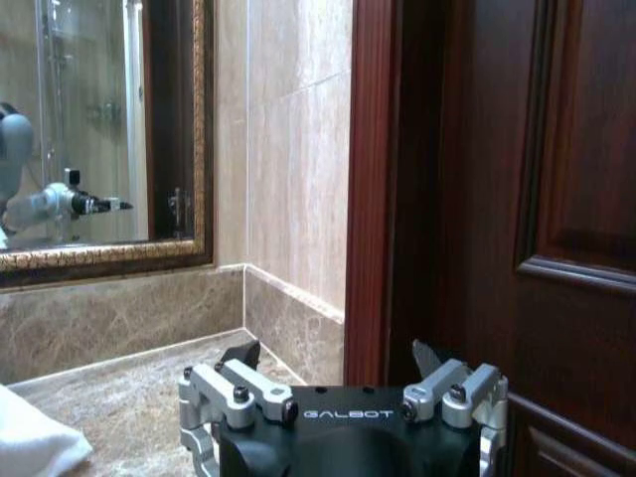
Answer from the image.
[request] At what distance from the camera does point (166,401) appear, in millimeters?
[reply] 528
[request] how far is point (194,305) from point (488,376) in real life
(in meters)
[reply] 0.662
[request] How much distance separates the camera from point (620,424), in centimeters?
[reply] 33.8
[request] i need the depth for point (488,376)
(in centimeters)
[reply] 15.7
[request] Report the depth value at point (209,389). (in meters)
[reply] 0.143
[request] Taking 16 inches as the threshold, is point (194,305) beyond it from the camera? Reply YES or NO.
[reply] YES
